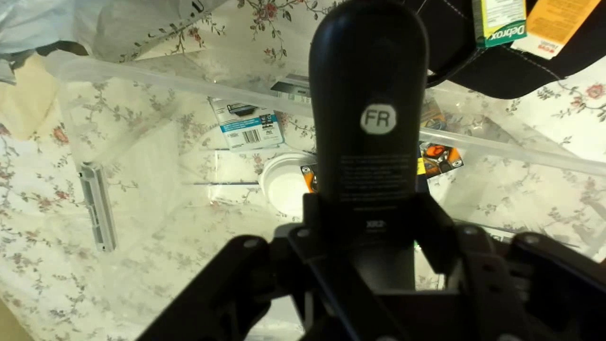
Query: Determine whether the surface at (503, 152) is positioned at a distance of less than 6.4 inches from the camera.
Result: no
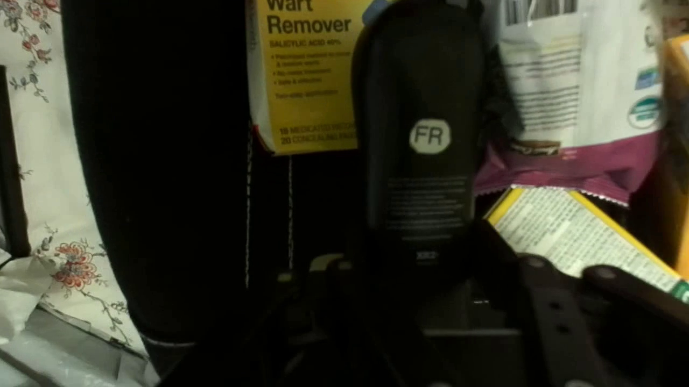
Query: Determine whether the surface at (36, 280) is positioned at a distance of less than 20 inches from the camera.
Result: yes
